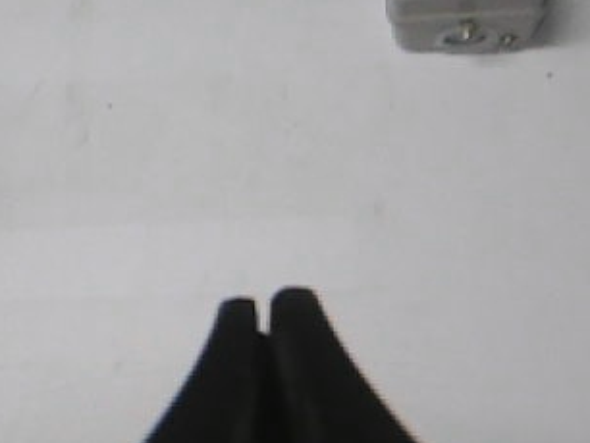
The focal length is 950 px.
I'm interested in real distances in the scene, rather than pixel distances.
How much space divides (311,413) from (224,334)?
0.018 m

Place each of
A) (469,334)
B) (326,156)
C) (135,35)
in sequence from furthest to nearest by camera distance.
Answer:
(135,35), (326,156), (469,334)

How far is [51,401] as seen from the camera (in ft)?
1.209

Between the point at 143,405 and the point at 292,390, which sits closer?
the point at 292,390

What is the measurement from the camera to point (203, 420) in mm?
86

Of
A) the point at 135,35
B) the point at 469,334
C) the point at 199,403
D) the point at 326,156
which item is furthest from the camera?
the point at 135,35

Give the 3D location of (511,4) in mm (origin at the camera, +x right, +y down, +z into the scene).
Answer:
(80, -80, 347)

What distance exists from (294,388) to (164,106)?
0.318 meters

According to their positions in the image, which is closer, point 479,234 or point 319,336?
point 319,336

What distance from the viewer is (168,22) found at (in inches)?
16.10

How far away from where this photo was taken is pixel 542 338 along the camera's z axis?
35.2cm

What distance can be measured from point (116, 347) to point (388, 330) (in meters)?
0.104

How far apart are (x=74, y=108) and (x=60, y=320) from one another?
9.0 centimetres

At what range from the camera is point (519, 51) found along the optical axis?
38.4 centimetres

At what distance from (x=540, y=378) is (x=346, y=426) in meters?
0.279

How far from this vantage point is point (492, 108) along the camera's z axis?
0.379 meters

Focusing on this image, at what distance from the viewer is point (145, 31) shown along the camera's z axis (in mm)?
409

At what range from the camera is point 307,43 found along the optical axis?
1.305 ft

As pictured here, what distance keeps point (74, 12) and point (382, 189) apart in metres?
0.161

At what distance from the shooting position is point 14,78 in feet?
1.345

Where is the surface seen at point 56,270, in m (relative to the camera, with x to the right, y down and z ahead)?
(-0.096, 0.020, 0.383)

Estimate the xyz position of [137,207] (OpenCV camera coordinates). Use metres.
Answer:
(-0.064, -0.006, 0.387)

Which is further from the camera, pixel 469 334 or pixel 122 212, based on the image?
pixel 122 212
